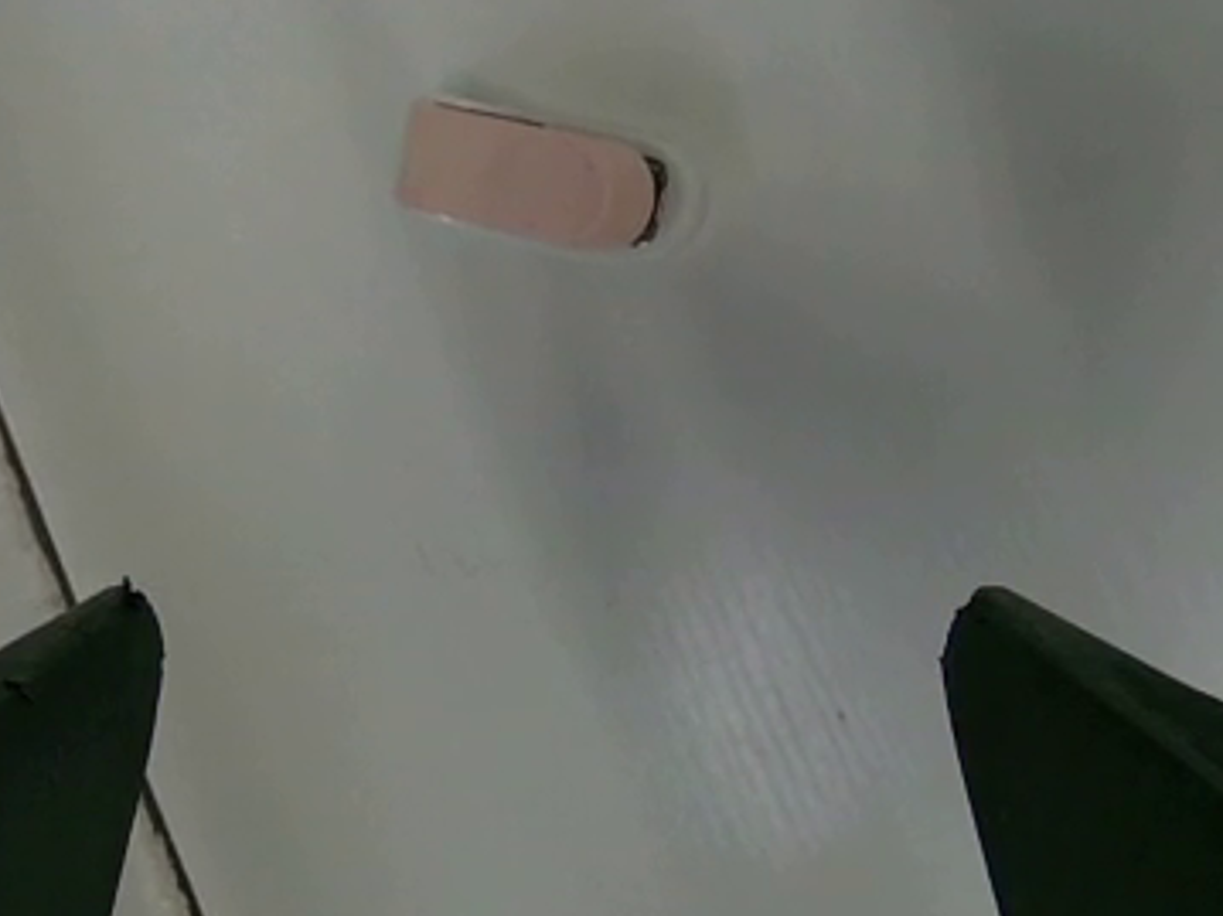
The pale pink eraser at (556, 185) is roughly 1 inch across.
From where the picture was taken, the pale pink eraser at (556, 185) is about 10 inches away.
